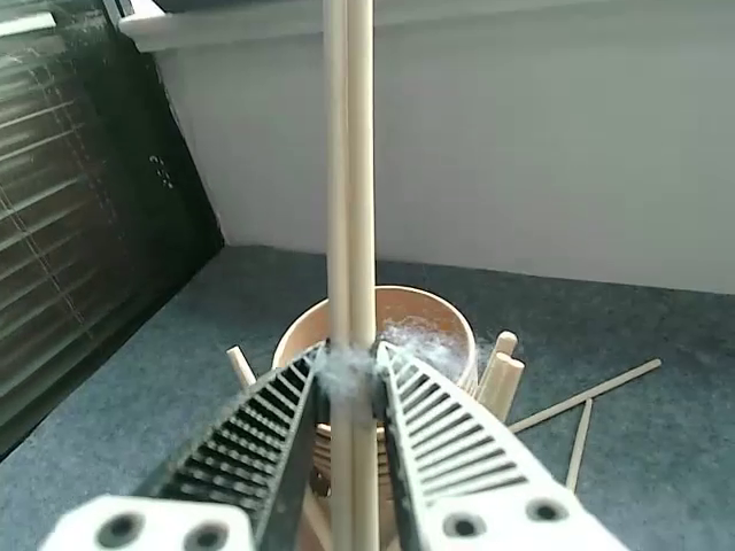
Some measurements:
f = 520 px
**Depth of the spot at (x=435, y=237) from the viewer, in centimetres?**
~52.9 centimetres

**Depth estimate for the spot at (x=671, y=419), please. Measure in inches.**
~14.7 inches

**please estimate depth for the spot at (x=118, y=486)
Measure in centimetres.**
~38.5 centimetres

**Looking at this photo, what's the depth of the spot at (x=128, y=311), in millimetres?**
~553 millimetres

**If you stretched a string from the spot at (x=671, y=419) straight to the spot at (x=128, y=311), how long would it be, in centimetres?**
~50.3 centimetres

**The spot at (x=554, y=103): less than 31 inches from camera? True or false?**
true

